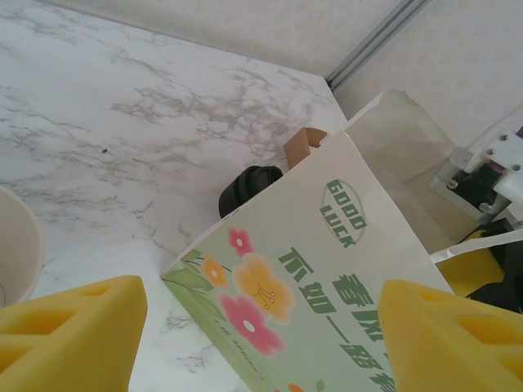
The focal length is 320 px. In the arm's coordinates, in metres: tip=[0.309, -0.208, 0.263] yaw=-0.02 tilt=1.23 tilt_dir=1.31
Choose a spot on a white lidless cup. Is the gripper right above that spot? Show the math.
White lidless cup: at (18, 246)
Going straight down, the gripper lands at: (92, 378)
Error right in the image: about -0.077 m
Error up in the image: about 0.048 m
Image right, in the arm's axes = (cos(yaw), sin(yaw)) = (cos(-0.02), sin(-0.02)) = (1.000, -0.020)
Image up, in the arm's axes = (-sin(yaw), cos(yaw)) = (0.020, 1.000)
Move = error right * image right + error up * image up = -0.077 * (1.000, -0.020) + 0.048 * (0.020, 1.000) = (-0.076, 0.050) m
Goal = tip + move = (0.309, -0.208) + (-0.076, 0.050) = (0.233, -0.158) m
Length of the move = sqrt((-0.076)^2 + 0.050^2) = 0.091 m
Lined up (within 0.02 m)? 0.091 >= 0.02, so no
